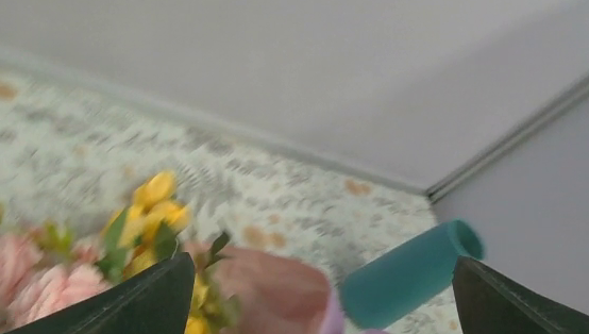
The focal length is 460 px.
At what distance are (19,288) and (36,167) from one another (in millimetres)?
178

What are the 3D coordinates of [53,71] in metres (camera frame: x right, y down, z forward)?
(-0.307, -0.120, 0.622)

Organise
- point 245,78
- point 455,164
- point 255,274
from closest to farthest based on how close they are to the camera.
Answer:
1. point 255,274
2. point 245,78
3. point 455,164

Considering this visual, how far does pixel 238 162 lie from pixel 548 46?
0.569 meters

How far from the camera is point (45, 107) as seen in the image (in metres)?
0.586

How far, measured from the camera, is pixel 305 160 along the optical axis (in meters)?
0.852

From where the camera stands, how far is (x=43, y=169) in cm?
53.4

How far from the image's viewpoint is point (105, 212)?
54.6 centimetres

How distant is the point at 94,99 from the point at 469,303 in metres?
0.618

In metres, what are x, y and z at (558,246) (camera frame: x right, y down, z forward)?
(0.521, 0.155, 0.846)

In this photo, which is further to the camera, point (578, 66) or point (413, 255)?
point (578, 66)

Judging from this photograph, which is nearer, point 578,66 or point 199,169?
point 199,169

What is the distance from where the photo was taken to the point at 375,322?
2.157 ft

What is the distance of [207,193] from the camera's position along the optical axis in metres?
0.660

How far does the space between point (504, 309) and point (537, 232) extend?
2.980 ft

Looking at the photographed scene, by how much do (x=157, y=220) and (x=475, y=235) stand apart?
40.9 cm

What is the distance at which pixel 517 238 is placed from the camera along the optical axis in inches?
36.01

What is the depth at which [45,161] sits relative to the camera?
0.541 metres

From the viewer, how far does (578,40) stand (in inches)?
30.90

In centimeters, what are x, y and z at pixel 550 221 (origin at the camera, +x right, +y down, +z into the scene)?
(51.5, 10.9, 87.0)

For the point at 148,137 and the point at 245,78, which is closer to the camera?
the point at 148,137

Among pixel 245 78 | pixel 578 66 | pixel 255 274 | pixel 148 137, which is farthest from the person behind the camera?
pixel 578 66

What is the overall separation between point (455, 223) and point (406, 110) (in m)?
0.313
